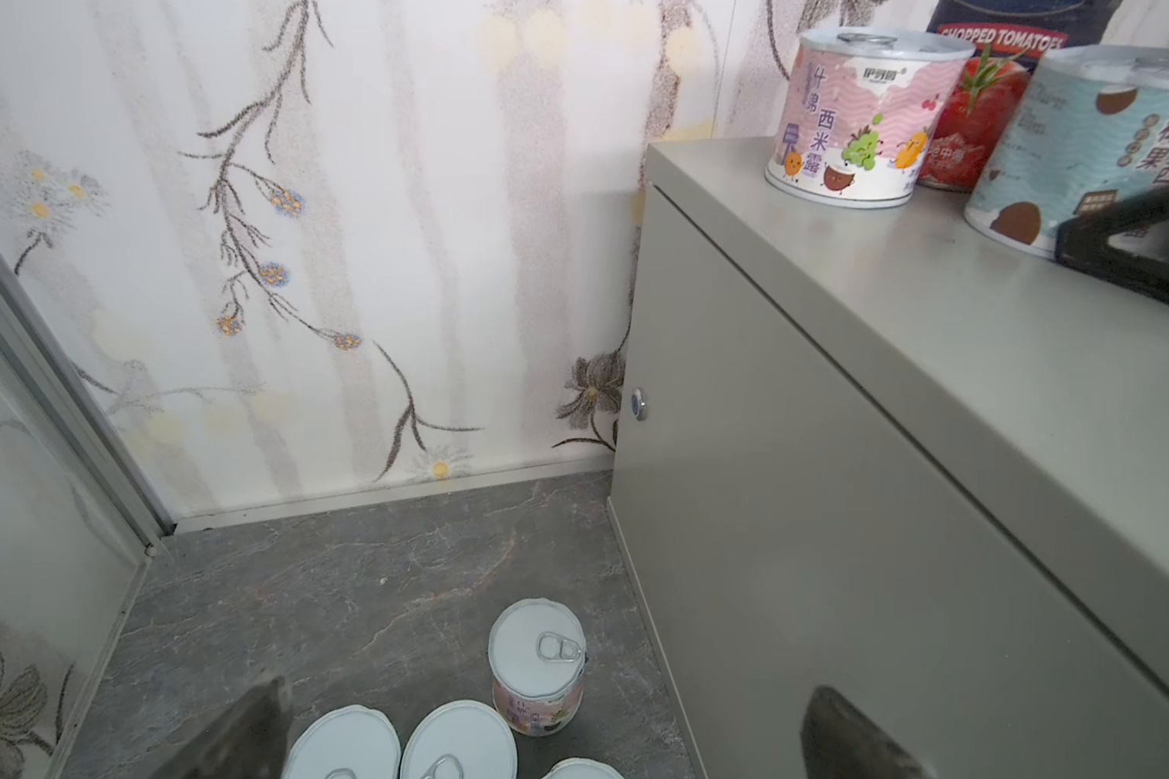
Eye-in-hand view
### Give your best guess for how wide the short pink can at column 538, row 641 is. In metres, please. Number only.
0.069

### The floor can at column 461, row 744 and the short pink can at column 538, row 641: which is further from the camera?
short pink can

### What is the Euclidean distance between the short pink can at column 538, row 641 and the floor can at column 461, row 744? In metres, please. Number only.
0.084

